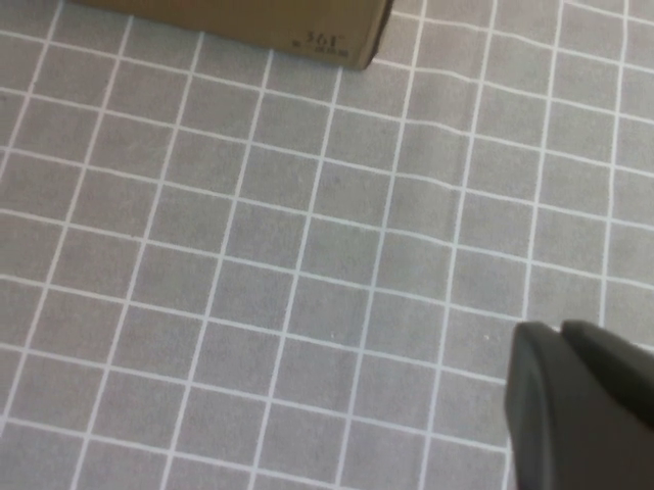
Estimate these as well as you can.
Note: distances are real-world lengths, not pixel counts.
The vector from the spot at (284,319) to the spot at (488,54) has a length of 23.4 cm.
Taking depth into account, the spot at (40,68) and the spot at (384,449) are 32.5 cm apart.
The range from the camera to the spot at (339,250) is 38.8 cm.
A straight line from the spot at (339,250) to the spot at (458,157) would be 10.3 cm long.
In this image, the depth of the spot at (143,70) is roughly 41.0 cm.
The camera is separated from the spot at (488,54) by 43.2 cm.
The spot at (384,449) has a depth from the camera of 35.9 cm.
